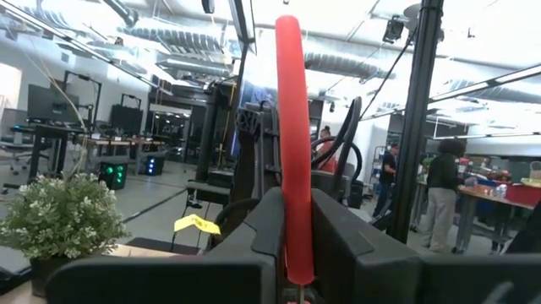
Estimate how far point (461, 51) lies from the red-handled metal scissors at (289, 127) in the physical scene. Close to 473 cm.
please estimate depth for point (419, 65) 58 cm.
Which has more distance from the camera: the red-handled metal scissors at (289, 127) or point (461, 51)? That would be point (461, 51).
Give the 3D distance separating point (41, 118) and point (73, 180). That's roughly 405 cm.
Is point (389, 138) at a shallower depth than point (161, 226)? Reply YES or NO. NO
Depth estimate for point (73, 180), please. 50 cm from the camera.
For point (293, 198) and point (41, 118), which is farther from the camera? Point (41, 118) is the farther one.
